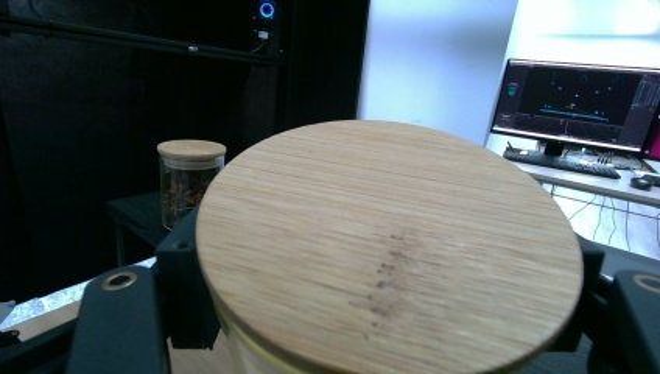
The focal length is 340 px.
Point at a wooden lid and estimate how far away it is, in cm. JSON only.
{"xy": [407, 273], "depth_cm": 6.0}
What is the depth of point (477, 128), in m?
1.68
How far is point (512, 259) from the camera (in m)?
0.06
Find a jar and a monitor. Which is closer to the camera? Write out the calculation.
Jar: pixel (190, 158), depth ≈ 32.9 cm
Monitor: pixel (576, 105), depth ≈ 152.5 cm
Compare the depths: 32.9 < 152.5
Answer: jar
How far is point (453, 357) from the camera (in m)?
0.05
